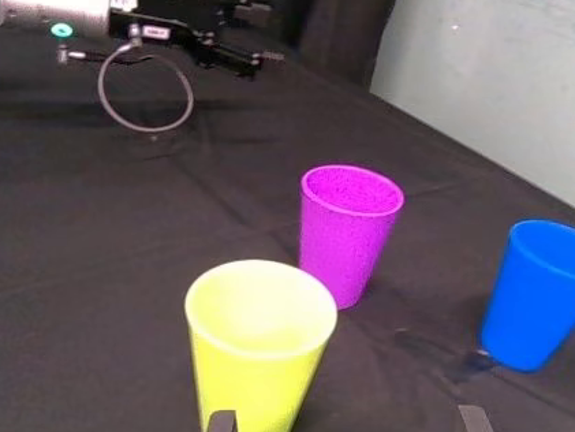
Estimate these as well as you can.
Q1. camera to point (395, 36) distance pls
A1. 109.1 centimeters

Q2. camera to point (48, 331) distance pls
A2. 30.9 centimeters

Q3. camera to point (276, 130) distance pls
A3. 61.0 centimeters

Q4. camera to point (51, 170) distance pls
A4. 46.7 centimeters

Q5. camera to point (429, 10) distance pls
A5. 101.0 centimeters

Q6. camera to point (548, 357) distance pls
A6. 32.6 centimeters

